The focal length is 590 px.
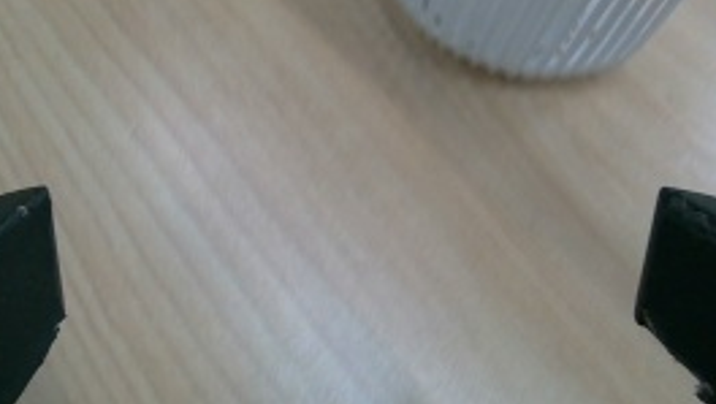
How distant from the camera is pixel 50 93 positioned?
0.632 feet

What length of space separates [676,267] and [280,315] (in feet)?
0.356

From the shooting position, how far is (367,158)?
0.650ft

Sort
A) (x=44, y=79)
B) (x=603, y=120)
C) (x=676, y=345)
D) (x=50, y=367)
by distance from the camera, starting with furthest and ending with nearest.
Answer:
(x=603, y=120) > (x=44, y=79) > (x=50, y=367) > (x=676, y=345)

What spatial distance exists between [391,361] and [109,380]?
0.077m

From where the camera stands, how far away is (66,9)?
0.211m

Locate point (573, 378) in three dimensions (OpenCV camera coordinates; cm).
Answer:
(5.9, 4.9, 17.4)

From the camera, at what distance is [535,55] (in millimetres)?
208

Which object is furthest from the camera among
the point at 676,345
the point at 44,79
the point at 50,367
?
the point at 44,79

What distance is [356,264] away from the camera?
0.590 feet

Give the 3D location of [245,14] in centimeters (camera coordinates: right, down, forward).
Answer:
(-4.4, -7.3, 22.2)

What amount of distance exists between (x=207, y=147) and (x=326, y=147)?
40 millimetres

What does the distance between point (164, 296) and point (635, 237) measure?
0.486 feet

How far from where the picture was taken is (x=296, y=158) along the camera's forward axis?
7.65 inches

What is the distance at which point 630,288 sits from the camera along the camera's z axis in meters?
0.190

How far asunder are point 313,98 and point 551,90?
8.8 cm

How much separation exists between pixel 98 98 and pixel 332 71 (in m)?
0.083

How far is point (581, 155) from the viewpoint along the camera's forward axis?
21.1 centimetres

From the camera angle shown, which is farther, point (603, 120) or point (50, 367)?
point (603, 120)

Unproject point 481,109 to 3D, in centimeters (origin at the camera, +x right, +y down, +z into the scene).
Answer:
(4.3, -3.3, 21.5)

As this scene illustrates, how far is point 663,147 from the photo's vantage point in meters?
0.218

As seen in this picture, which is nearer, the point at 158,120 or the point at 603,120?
the point at 158,120

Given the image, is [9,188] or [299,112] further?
[299,112]
